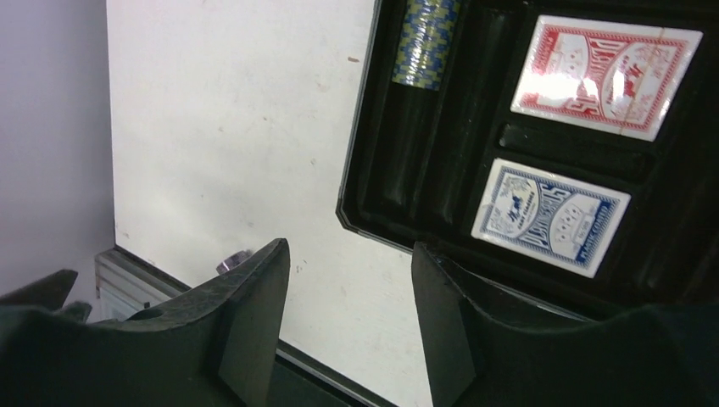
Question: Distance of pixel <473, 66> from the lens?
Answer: 27.8cm

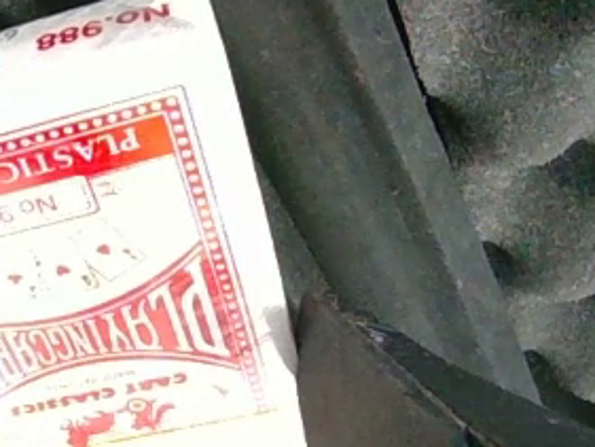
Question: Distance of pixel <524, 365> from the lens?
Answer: 22.4cm

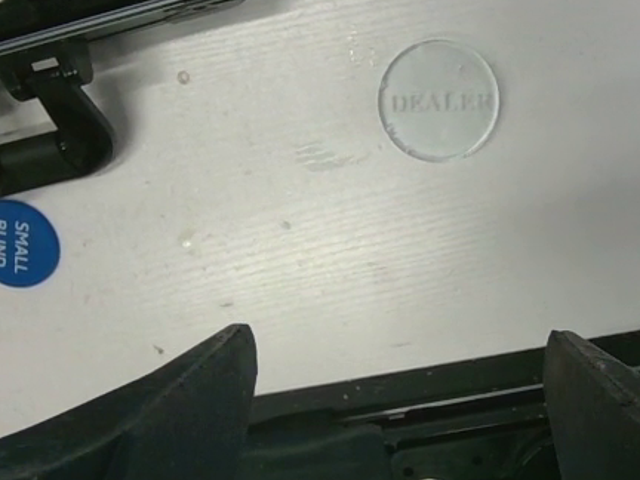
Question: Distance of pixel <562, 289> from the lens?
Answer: 32.3cm

